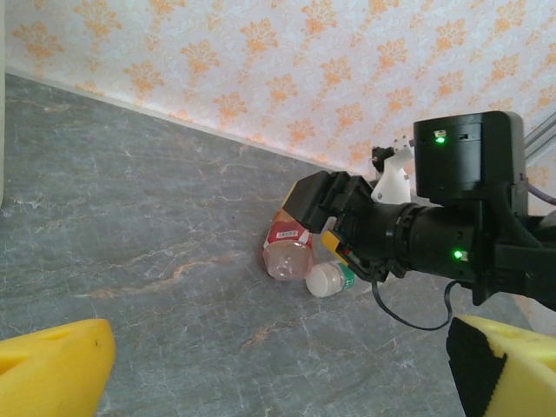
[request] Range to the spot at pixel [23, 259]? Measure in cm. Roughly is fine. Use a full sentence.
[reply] Along the camera's viewing axis, the spot at pixel [23, 259] is 31 cm out.
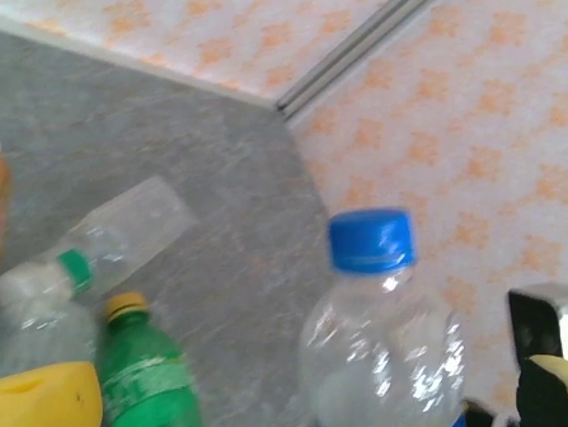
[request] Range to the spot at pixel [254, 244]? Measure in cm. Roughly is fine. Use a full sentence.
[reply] Along the camera's viewing axis, the spot at pixel [254, 244] is 59 cm out.
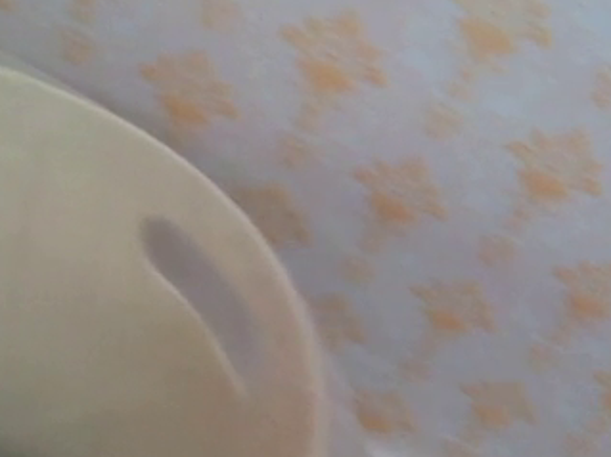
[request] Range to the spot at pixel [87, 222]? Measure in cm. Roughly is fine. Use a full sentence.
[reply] Along the camera's viewing axis, the spot at pixel [87, 222] is 32 cm out.
